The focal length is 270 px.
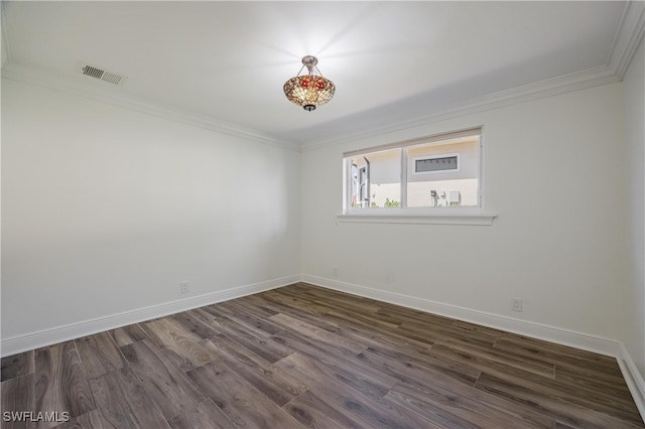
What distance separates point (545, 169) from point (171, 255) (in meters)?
3.91

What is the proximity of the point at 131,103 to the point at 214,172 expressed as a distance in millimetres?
1086

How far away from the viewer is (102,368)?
78.1 inches

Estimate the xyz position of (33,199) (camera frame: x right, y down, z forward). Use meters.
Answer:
(-2.44, -0.12, 2.28)

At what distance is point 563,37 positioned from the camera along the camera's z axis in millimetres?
1824

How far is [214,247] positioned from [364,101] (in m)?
2.54

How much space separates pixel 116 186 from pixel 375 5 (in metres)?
2.78

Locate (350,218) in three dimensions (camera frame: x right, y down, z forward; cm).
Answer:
(40, 5, 392)

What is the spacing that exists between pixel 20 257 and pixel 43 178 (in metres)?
0.67

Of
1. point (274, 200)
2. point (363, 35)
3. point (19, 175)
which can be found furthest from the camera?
point (274, 200)

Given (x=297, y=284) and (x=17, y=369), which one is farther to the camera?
(x=297, y=284)

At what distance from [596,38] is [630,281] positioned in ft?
5.73

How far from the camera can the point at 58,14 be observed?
5.47ft

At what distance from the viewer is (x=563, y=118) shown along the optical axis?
2.37 meters

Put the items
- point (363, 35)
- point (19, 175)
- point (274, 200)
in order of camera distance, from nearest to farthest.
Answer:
point (363, 35), point (19, 175), point (274, 200)

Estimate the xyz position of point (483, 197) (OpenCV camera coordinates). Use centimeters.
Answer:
(167, -17, 280)

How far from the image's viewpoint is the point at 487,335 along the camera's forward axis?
2.52 m

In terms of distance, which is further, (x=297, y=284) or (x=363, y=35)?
(x=297, y=284)

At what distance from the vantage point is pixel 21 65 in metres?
2.18

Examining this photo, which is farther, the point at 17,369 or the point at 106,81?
the point at 106,81

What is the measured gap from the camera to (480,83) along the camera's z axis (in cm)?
246

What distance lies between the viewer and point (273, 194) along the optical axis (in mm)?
4188

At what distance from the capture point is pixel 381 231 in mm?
3580
